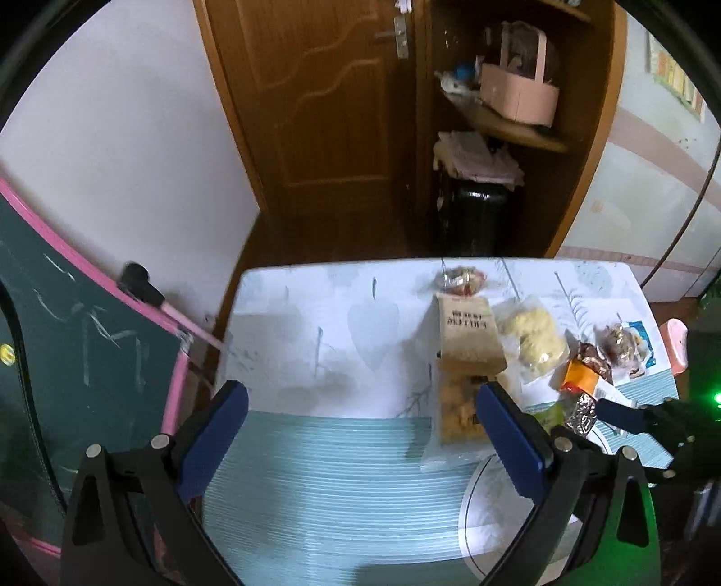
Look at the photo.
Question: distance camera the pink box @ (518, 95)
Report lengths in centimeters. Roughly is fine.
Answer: 48 cm

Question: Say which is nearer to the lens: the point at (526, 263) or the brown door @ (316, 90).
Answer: the point at (526, 263)

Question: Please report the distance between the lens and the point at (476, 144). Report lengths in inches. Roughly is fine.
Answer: 35 in

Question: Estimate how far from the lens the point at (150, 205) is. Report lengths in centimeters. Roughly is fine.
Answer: 65 cm

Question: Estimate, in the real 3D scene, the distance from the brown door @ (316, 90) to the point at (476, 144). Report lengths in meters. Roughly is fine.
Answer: 0.70 m

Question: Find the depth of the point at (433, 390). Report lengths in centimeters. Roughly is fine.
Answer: 26 cm

